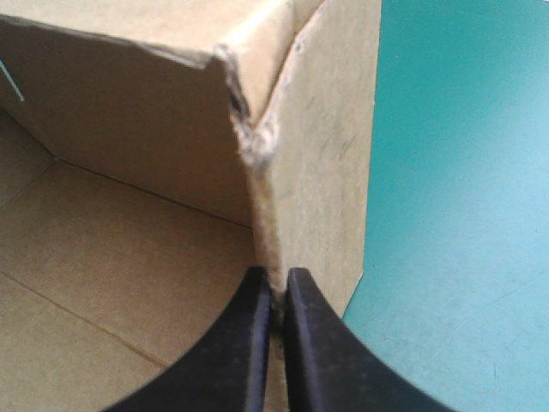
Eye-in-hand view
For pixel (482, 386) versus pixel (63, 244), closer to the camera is pixel (482, 386).
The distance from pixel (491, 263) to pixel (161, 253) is 19 centimetres.
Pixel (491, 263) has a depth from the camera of 25 centimetres.
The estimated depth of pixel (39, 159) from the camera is 29 centimetres.
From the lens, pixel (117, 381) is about 21 centimetres away.
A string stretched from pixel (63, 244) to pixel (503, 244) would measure 27 centimetres.
